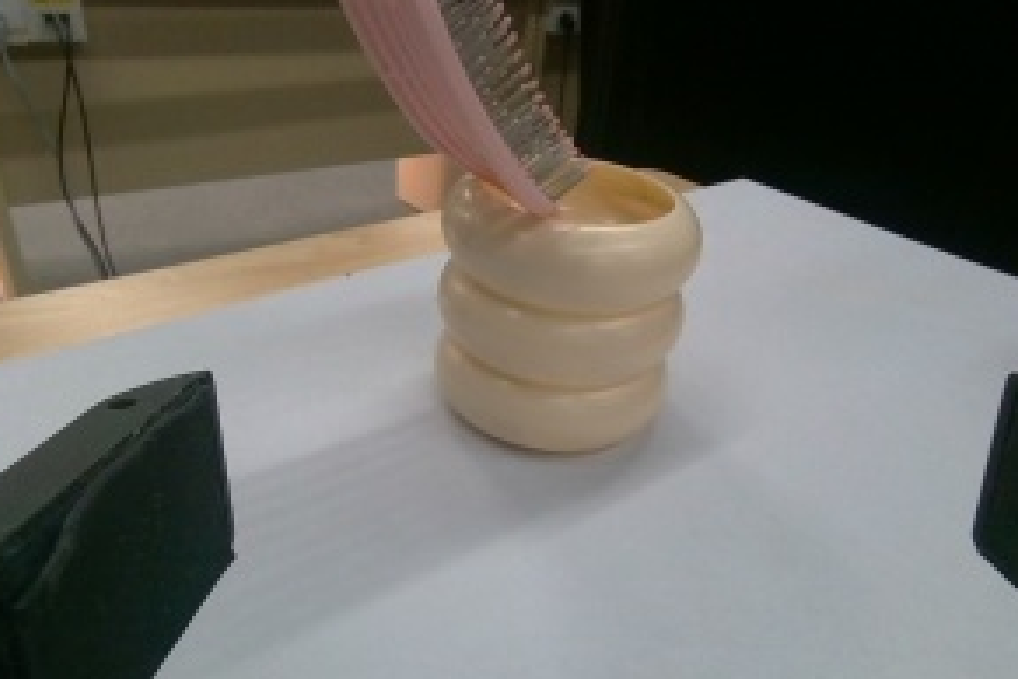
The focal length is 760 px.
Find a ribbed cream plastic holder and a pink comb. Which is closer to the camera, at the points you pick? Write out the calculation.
Ribbed cream plastic holder: at (561, 285), depth: about 27.1 cm
Pink comb: at (425, 12), depth: about 20.8 cm
Comparison: 20.8 < 27.1
Answer: pink comb
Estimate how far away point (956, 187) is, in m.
1.048
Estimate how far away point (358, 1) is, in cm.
24.0
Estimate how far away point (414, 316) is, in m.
0.408
